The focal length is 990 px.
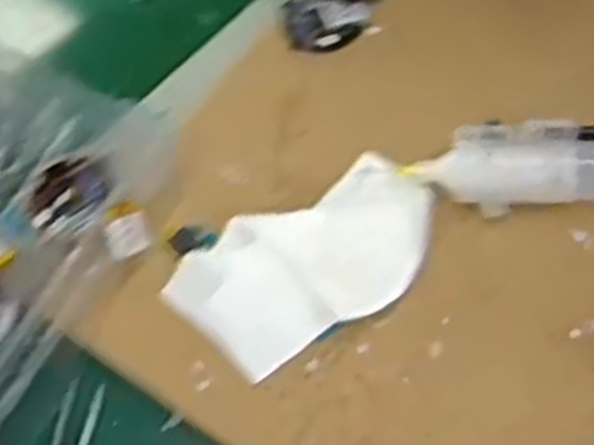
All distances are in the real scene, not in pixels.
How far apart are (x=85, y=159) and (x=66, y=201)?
22 millimetres

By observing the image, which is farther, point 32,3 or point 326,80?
point 32,3

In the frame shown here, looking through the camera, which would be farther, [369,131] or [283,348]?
[369,131]

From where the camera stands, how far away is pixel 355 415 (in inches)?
17.09

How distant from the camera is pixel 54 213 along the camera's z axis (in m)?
0.468

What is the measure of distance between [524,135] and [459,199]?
4.3 cm

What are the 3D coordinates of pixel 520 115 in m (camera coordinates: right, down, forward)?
(0.116, -0.056, 0.515)

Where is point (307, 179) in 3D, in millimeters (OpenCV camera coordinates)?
(5, -22, 494)

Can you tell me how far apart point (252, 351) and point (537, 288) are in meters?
0.134

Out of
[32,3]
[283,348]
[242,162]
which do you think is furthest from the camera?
[32,3]

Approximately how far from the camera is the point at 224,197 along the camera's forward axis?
490 millimetres

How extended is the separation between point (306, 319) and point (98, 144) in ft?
0.422

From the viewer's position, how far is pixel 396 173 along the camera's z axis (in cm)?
47.7

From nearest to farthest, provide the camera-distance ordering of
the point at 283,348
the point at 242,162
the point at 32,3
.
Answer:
the point at 283,348 < the point at 242,162 < the point at 32,3

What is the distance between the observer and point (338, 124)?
50.6 cm

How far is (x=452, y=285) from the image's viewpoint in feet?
1.510

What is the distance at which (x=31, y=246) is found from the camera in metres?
0.463

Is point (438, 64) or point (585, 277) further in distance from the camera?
point (438, 64)

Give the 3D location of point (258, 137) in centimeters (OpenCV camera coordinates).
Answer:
(-2.0, -4.4, 50.4)

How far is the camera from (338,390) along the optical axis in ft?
1.445

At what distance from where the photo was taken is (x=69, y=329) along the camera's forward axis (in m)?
0.459

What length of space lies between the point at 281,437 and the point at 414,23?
230 mm

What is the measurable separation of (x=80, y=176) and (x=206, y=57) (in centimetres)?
10.8
